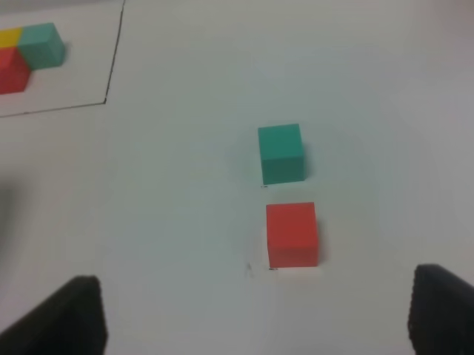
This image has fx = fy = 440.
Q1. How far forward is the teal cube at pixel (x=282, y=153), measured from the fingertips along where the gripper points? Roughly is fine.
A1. Around 27cm

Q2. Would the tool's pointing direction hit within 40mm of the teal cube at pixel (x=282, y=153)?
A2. Nope

